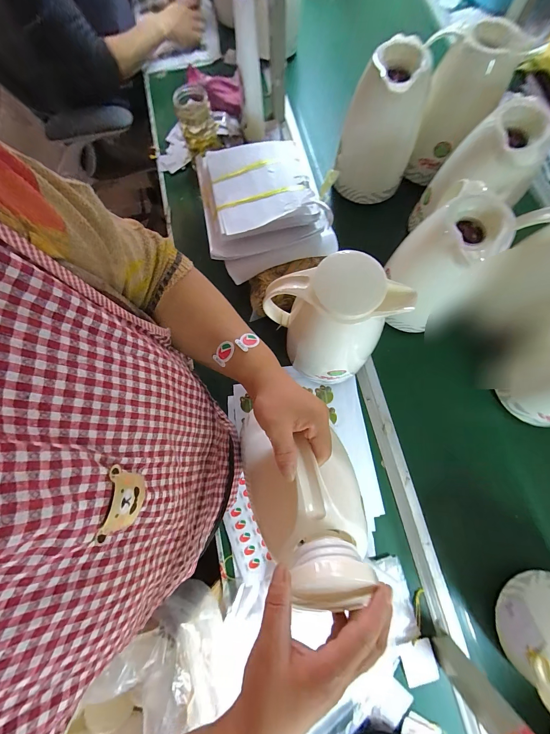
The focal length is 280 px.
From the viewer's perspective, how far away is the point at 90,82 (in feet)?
2.55

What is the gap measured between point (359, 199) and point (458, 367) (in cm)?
44.6

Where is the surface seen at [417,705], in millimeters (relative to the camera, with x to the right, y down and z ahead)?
(225, 534, 446)

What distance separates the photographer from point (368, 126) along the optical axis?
58.0 centimetres

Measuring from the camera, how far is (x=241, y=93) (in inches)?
27.37

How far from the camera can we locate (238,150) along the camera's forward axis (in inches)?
23.82

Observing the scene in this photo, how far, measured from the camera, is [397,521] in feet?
1.66

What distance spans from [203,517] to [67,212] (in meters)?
0.33

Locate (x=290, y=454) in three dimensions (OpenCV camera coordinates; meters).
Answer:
(0.015, 0.086, 0.278)

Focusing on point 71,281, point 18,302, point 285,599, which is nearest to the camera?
point 18,302

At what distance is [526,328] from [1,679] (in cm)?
70.5

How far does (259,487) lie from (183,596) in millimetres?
232

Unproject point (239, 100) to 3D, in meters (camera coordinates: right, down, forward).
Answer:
(-0.088, -0.662, 0.706)

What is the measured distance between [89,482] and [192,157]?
0.78 m

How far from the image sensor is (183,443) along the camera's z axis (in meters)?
0.28

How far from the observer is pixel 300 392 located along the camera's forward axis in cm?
29.6

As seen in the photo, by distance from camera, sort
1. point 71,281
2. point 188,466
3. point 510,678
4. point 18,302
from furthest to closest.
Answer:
point 510,678 → point 188,466 → point 71,281 → point 18,302

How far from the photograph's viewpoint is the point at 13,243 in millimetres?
161

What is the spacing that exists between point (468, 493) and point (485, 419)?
0.15m

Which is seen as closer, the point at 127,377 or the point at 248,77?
the point at 127,377

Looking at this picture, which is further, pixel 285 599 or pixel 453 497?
pixel 453 497

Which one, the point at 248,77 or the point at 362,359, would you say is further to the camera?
the point at 248,77

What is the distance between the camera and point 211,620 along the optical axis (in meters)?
0.43
